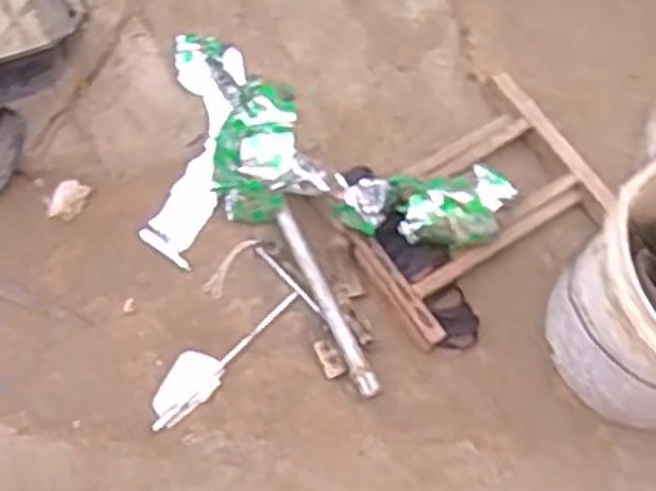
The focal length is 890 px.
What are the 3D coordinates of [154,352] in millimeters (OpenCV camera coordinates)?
(-255, 152, 1289)

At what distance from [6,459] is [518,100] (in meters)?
0.938

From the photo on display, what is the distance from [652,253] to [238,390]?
1.985 ft

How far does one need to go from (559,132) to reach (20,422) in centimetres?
93.6

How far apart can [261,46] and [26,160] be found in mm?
429

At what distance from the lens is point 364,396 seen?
1.296 m

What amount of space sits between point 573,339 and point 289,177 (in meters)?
0.455

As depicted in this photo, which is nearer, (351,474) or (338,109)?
(351,474)

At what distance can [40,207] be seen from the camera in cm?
132.7

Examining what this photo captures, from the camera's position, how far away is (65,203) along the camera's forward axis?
4.391 feet

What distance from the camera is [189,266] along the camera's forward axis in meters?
1.333

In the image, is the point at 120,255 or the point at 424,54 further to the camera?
the point at 424,54

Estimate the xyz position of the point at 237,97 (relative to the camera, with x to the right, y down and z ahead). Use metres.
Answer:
(-0.147, -0.237, 1.383)

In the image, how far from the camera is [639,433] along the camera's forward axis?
1330 mm

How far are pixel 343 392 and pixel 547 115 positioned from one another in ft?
1.886

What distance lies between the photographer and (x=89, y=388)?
4.145 feet

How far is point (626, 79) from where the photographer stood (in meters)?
1.511

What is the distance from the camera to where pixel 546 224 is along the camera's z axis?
4.571 feet

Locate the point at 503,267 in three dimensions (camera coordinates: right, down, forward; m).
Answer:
(0.259, 0.029, 1.371)

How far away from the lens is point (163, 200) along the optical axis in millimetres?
1367
